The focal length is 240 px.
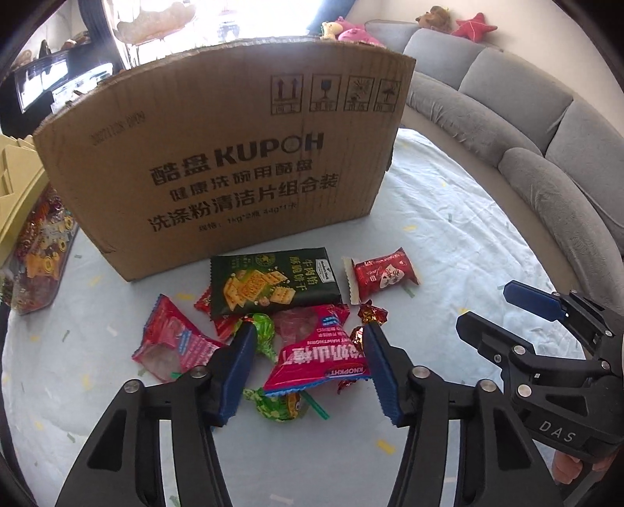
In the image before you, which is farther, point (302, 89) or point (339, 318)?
point (339, 318)

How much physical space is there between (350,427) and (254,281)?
11.0 cm

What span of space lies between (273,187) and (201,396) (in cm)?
12.5

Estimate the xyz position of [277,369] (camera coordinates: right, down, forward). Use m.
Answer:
(-0.014, 0.048, 0.103)

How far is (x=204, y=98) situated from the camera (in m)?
0.084

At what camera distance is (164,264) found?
16.5cm

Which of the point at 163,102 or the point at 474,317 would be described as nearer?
the point at 163,102

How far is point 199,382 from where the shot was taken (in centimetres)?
6.9

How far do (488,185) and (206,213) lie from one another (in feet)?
3.055

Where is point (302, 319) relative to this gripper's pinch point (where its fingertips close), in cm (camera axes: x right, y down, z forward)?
(-0.4, -0.3, 0.8)

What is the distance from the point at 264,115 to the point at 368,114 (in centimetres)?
6.4

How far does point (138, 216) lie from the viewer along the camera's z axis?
12.0cm

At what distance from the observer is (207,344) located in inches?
5.05

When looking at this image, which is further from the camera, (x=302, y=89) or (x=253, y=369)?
(x=253, y=369)

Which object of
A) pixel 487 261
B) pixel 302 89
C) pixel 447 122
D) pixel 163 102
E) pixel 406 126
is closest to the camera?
pixel 163 102

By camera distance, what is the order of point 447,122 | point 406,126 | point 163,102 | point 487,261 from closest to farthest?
point 163,102 → point 487,261 → point 447,122 → point 406,126

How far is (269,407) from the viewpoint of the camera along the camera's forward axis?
0.352ft

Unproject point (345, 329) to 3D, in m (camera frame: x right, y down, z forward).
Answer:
(0.025, 0.043, 0.156)

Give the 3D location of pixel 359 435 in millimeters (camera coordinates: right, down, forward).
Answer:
(30, 103, 115)

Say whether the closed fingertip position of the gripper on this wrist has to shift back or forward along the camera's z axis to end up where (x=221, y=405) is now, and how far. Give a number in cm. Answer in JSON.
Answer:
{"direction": "back", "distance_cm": 6.6}

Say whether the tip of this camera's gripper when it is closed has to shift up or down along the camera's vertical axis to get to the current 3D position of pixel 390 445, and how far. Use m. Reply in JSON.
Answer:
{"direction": "down", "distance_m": 0.076}

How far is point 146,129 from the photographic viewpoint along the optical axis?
0.082 metres

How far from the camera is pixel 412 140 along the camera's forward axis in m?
0.317

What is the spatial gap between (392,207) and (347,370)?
0.583ft

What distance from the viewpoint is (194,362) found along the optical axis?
12.2 centimetres

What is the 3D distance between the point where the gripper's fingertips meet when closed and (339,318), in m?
0.025

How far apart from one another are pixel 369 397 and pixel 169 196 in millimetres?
172
